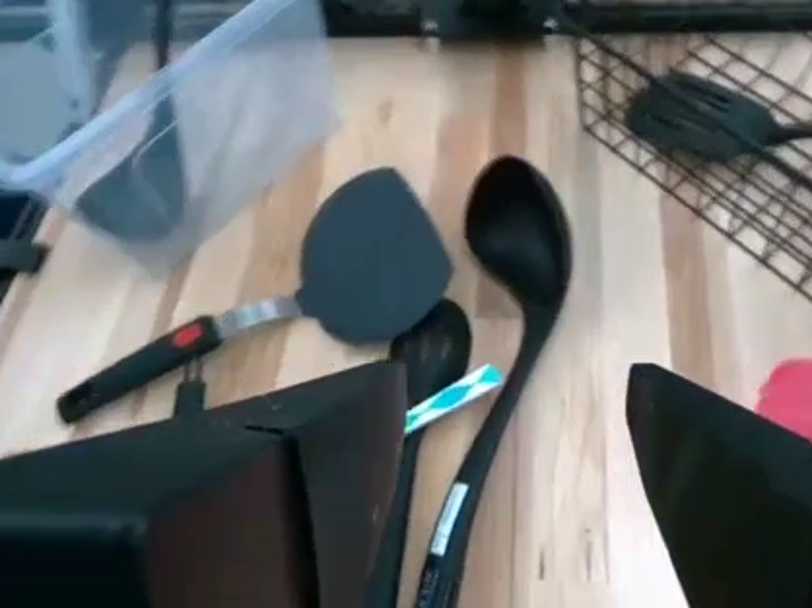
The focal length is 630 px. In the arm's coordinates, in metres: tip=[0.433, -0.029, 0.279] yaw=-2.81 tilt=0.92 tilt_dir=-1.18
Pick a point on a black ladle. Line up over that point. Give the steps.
Black ladle: at (517, 220)
Where the gripper would land: (514, 584)
Gap right in the picture ≈ 0.012 m
Gap up in the picture ≈ 0.218 m
Picture right, in the arm's axes = (cos(yaw), sin(yaw)) = (cos(-2.81), sin(-2.81)) = (-0.946, -0.326)
Picture up, in the arm's axes = (-sin(yaw), cos(yaw)) = (0.326, -0.946)
Move = gap right × picture right + gap up × picture up = 0.012 × (-0.946, -0.326) + 0.218 × (0.326, -0.946) = (0.060, -0.210) m
Goal = tip + move = (0.433, -0.029) + (0.060, -0.210) = (0.493, -0.239) m
Length of the move = √(0.060² + (-0.210)²) = 0.218 m
Lined up already (within 0.02 m)? 0.218 ≥ 0.02, so no
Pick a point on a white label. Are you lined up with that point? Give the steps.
White label: at (455, 498)
Where the gripper would land: (514, 584)
Gap right in the picture ≈ -0.032 m
Gap up in the picture ≈ 0.043 m
Picture right, in the arm's axes = (cos(yaw), sin(yaw)) = (cos(-2.81), sin(-2.81)) = (-0.946, -0.326)
Picture up, in the arm's axes = (-sin(yaw), cos(yaw)) = (0.326, -0.946)
Move = gap right × picture right + gap up × picture up = -0.032 × (-0.946, -0.326) + 0.043 × (0.326, -0.946) = (0.044, -0.030) m
Goal = tip + move = (0.433, -0.029) + (0.044, -0.030) = (0.477, -0.059) m
Length of the move = √(0.044² + (-0.030)²) = 0.053 m
Lined up (within 0.02 m)? 0.053 ≥ 0.02, so no
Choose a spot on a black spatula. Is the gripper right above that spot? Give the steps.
Black spatula: at (373, 269)
Where the gripper would land: (514, 584)
Gap right in the picture ≈ -0.089 m
Gap up in the picture ≈ 0.197 m
Picture right, in the arm's axes = (cos(yaw), sin(yaw)) = (cos(-2.81), sin(-2.81)) = (-0.946, -0.326)
Picture up, in the arm's axes = (-sin(yaw), cos(yaw)) = (0.326, -0.946)
Move = gap right × picture right + gap up × picture up = -0.089 × (-0.946, -0.326) + 0.197 × (0.326, -0.946) = (0.148, -0.157) m
Goal = tip + move = (0.433, -0.029) + (0.148, -0.157) = (0.581, -0.186) m
Length of the move = √(0.148² + (-0.157)²) = 0.216 m
Lined up (within 0.02 m)? 0.216 ≥ 0.02, so no
